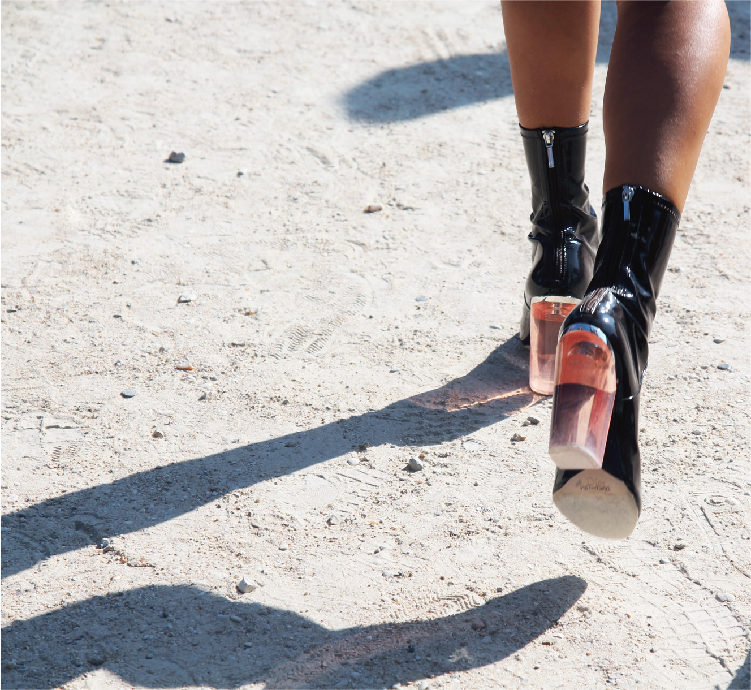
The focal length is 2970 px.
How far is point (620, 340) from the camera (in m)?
2.663
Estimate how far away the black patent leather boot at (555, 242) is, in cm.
301.7
